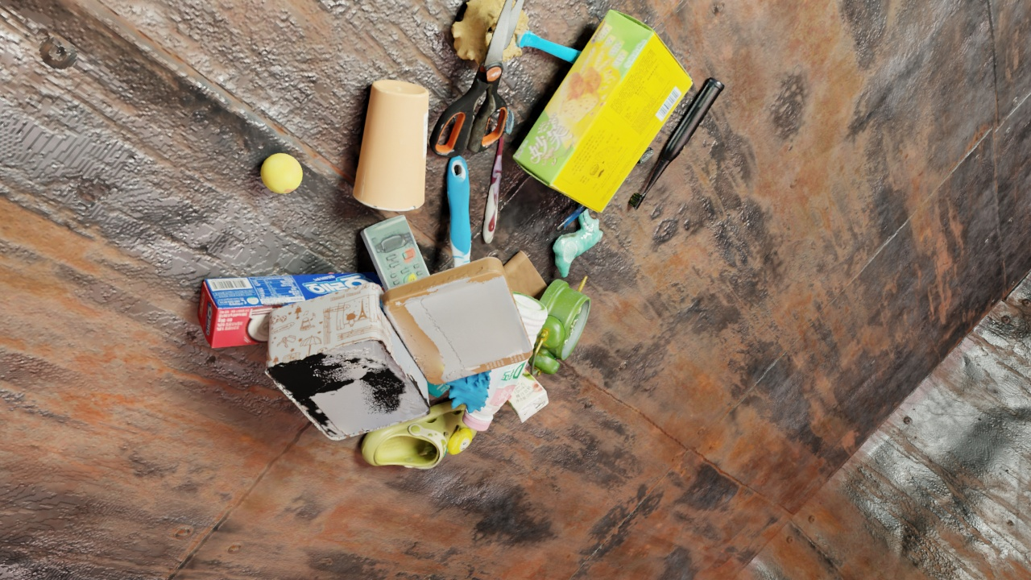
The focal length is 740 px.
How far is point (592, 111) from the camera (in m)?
0.88
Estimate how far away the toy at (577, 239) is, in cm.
106.7
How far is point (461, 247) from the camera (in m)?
0.89
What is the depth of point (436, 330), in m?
0.77
